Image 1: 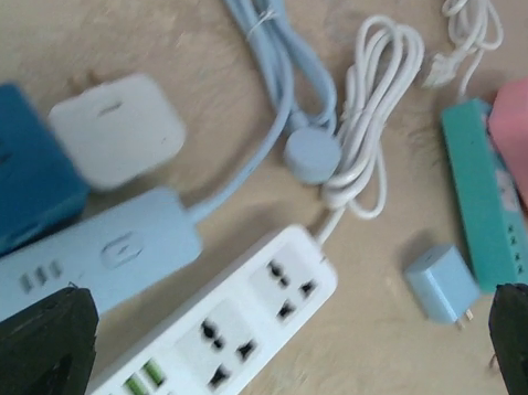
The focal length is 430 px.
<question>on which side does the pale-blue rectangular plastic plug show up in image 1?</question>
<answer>Right.</answer>
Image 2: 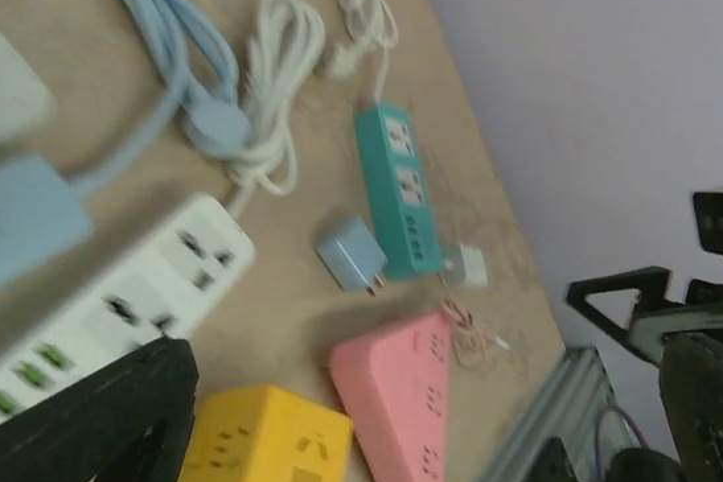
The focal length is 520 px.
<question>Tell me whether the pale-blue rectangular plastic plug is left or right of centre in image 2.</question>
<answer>Left.</answer>
